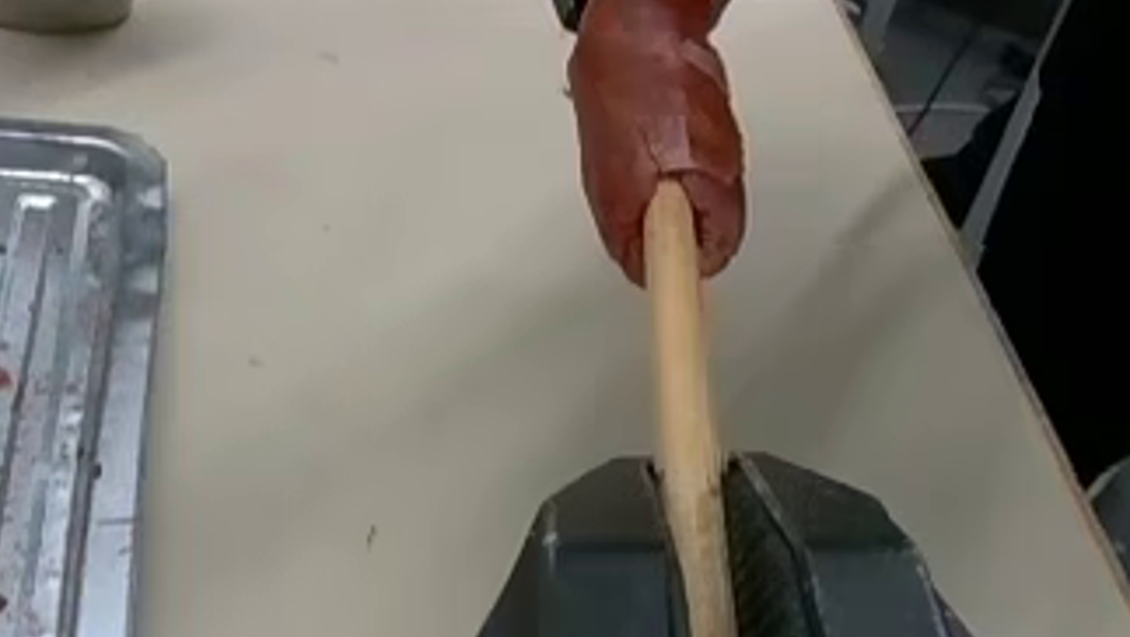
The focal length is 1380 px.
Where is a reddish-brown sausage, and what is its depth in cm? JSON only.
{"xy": [652, 106], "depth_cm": 15.0}
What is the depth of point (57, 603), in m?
0.214
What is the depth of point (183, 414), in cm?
26.4
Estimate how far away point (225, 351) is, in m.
0.281
